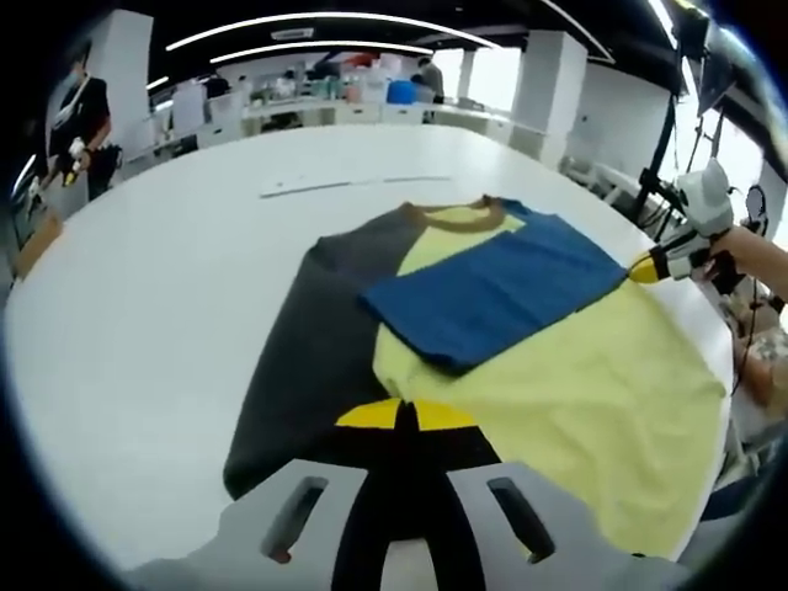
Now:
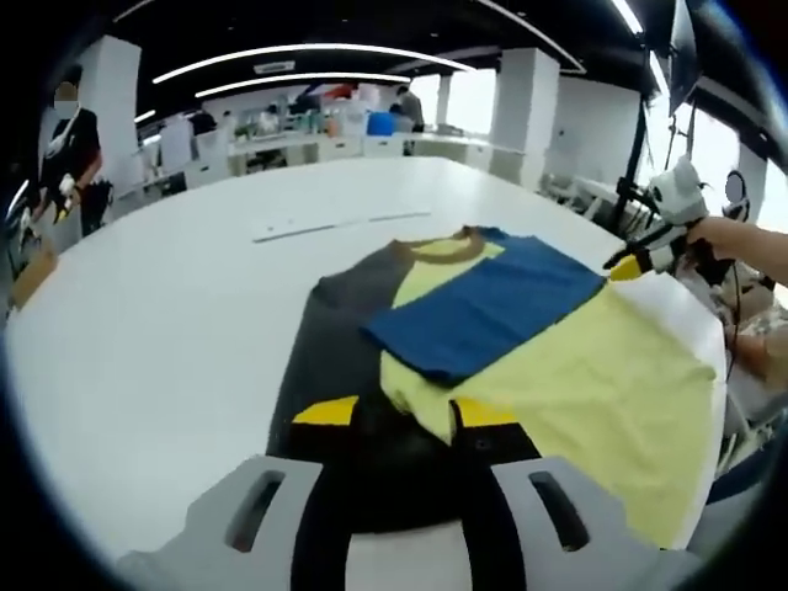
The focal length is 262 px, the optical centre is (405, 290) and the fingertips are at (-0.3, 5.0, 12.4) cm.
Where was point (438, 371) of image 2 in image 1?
[440, 355]
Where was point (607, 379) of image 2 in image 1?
[626, 381]
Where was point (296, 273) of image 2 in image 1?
[297, 232]
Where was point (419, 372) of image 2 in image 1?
[417, 354]
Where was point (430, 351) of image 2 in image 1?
[434, 330]
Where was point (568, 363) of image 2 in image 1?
[588, 358]
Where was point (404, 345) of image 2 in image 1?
[405, 320]
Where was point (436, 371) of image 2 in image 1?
[437, 355]
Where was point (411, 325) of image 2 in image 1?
[417, 298]
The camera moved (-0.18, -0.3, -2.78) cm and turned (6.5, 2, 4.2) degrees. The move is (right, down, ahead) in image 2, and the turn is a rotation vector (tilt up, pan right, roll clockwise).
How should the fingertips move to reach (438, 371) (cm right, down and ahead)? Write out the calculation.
In image 1: (440, 355)
Lens distortion: too large to triangulate
Estimated depth ≈ 16.5 cm
Right of the camera ≈ 2.2 cm
Down from the camera ≈ 5.3 cm
Offset = (right, down, depth) − fingertips = (2.2, 5.3, 16.5) − (-0.3, 5.0, 12.4) = (2.5, 0.3, 4.1) cm
Would the fingertips close on that exact spot? no
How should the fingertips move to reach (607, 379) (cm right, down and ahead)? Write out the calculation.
In image 1: (626, 381)
Lens distortion: too large to triangulate
Estimated depth ≈ 16.6 cm
Right of the camera ≈ 17.4 cm
Down from the camera ≈ 7.7 cm
Offset = (right, down, depth) − fingertips = (17.4, 7.7, 16.6) − (-0.3, 5.0, 12.4) = (17.7, 2.7, 4.2) cm
Would the fingertips close on that exact spot? no
